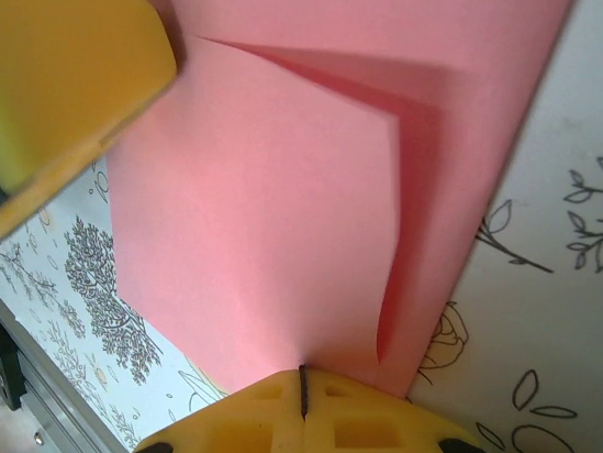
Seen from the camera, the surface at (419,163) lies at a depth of 61 mm.
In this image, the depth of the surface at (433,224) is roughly 63 mm.
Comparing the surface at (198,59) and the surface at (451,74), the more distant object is the surface at (198,59).
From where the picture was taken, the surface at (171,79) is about 82 mm away.
